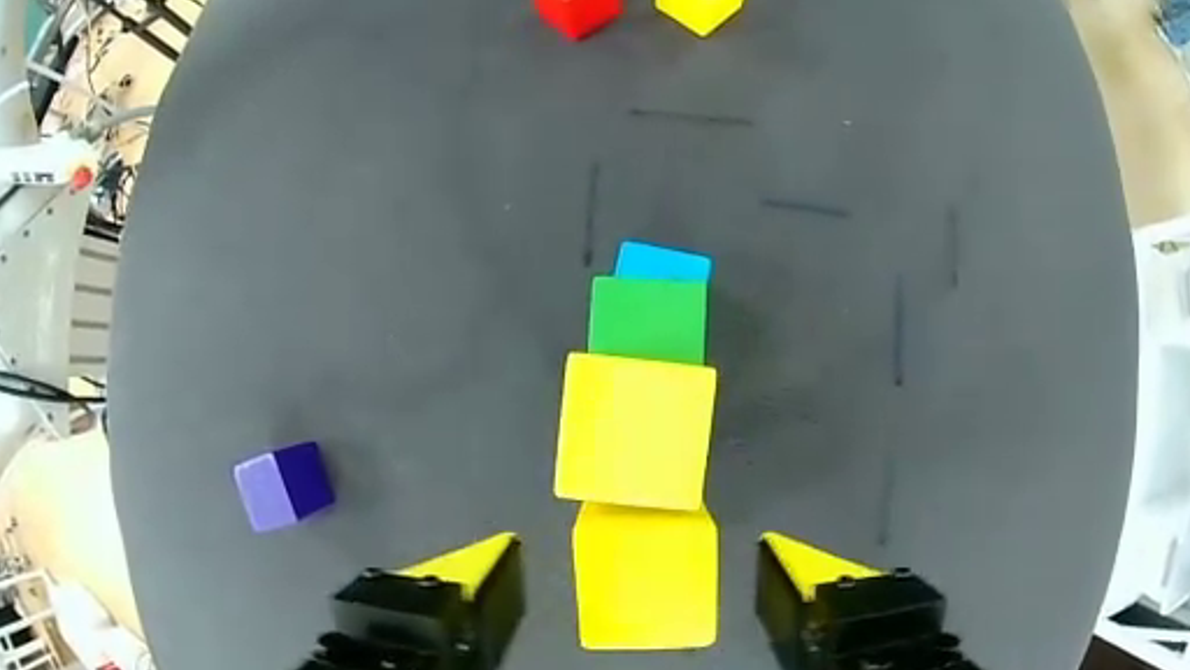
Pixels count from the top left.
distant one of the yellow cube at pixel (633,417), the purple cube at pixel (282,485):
the purple cube
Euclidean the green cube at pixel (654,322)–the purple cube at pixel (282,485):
15.7 centimetres
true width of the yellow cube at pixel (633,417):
2.9 centimetres
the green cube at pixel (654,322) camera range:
12.6 centimetres
